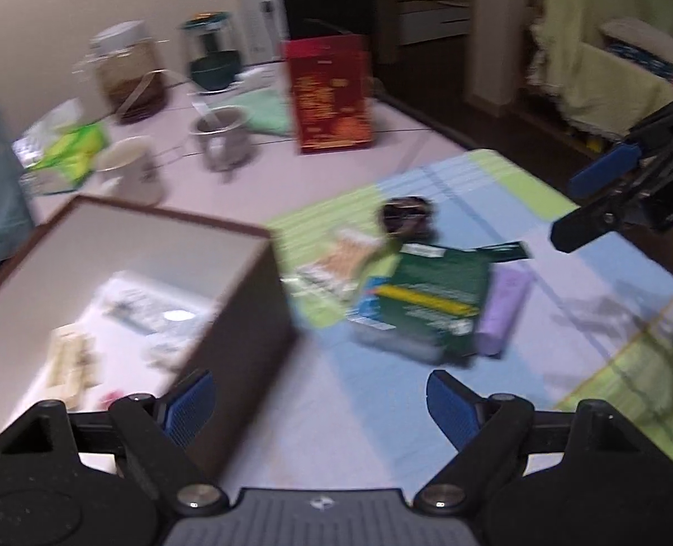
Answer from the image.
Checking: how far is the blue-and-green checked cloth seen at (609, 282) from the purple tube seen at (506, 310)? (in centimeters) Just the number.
15.0
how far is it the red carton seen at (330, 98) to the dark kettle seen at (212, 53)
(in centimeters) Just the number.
41.2
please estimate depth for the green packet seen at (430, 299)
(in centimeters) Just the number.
34.5
